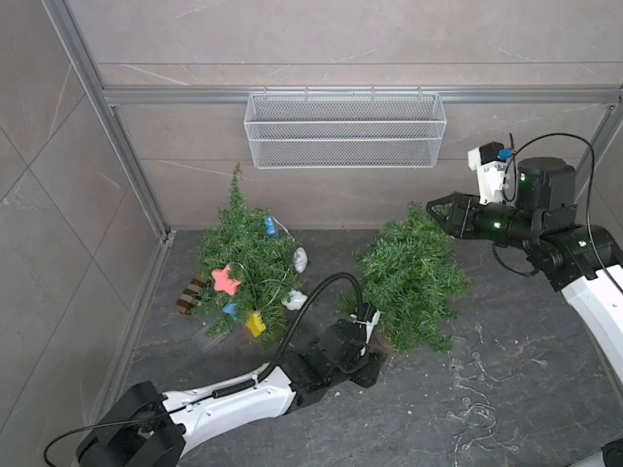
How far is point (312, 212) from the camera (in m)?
1.201
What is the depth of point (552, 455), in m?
0.829
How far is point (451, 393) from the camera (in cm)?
91.2
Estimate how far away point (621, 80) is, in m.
0.933
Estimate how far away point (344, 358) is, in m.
0.650
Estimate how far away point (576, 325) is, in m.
1.030
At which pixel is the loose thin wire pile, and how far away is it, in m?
(477, 418), 0.873 m
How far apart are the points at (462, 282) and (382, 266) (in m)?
0.182
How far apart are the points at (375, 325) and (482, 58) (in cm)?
62.4
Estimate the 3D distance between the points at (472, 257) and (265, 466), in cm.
76.6
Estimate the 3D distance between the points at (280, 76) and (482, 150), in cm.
51.8
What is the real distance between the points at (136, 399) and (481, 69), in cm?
91.3
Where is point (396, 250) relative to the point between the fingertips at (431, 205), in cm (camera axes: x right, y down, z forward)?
-5.8, 7.7, 2.2
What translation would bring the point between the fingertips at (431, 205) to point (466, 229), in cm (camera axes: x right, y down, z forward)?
3.2, 4.8, -9.0
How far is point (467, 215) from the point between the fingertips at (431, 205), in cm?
10.7
